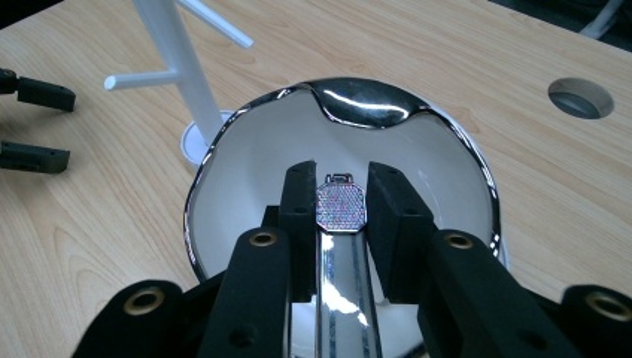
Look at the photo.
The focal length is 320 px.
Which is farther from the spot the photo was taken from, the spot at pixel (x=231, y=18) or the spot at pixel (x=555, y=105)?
The spot at pixel (x=231, y=18).
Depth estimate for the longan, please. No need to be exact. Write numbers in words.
Not visible.
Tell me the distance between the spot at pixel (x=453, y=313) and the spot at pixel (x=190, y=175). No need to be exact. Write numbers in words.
Twenty-four centimetres.
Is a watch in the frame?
Yep.
